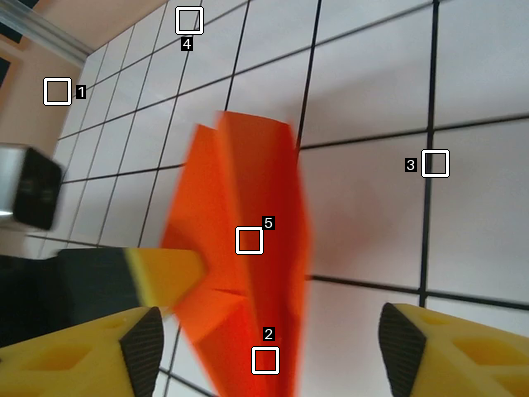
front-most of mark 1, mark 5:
Mark 5
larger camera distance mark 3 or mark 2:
Mark 3
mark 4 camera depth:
456 millimeters
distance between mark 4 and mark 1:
429 millimeters
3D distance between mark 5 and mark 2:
55 millimeters
